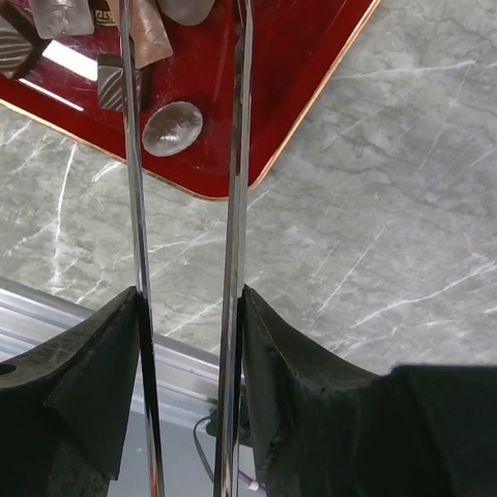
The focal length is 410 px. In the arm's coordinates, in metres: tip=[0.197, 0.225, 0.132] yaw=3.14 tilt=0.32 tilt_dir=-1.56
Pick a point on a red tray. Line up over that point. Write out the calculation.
Red tray: pixel (303, 36)
Spot straight below the gripper: (197, 182)
Error right in the picture ≈ 0.056 m
Error up in the picture ≈ 0.075 m
Picture right, in the arm's axes = (cos(yaw), sin(yaw)) = (cos(3.14), sin(3.14)) = (-1.000, 0.002)
Picture up, in the arm's axes = (-sin(yaw), cos(yaw)) = (-0.002, -1.000)
Move = error right × picture right + error up × picture up = 0.056 × (-1.000, 0.002) + 0.075 × (-0.002, -1.000) = (-0.056, -0.075) m
Target = tip + move = (0.197, 0.225) + (-0.056, -0.075) = (0.141, 0.150) m
Length of the move = √((-0.056)² + (-0.075)²) = 0.094 m
Lined up before the move (within 0.02 m)? 0.094 ≥ 0.02, so no
